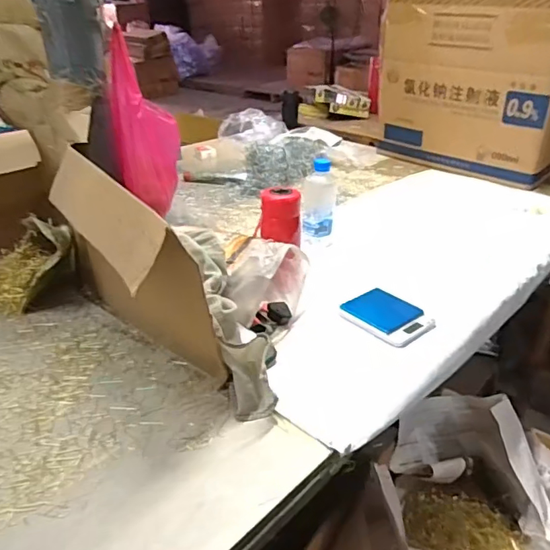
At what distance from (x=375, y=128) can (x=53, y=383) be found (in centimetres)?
168.3

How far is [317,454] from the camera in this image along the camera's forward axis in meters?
0.569

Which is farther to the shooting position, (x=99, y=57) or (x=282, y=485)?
(x=99, y=57)

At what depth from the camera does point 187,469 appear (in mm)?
551

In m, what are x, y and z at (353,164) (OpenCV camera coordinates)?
(0.248, -0.348, 1.609)

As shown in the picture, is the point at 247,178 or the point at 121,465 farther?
the point at 247,178

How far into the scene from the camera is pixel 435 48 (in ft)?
4.792

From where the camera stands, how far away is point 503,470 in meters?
0.928

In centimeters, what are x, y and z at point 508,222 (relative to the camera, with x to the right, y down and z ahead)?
(56.3, -12.7, 122.6)

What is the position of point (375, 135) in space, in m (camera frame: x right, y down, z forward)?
(0.397, -0.554, 2.018)

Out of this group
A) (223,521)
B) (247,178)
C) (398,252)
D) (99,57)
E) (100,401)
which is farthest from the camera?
(247,178)

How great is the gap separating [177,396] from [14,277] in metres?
0.377

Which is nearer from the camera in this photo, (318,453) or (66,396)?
(318,453)

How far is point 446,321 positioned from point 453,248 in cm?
33.2

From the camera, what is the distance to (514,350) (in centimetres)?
152.1

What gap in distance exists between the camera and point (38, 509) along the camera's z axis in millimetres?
506

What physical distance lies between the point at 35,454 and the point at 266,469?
0.258 metres

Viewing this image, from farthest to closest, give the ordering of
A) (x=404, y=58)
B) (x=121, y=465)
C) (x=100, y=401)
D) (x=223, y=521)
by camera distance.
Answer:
(x=404, y=58), (x=100, y=401), (x=121, y=465), (x=223, y=521)

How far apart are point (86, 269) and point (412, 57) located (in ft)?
3.832

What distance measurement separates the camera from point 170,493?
52.4 centimetres

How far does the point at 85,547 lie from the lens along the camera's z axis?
1.544 ft

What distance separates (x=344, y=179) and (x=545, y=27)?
23.54 inches

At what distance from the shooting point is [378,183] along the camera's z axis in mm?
1437
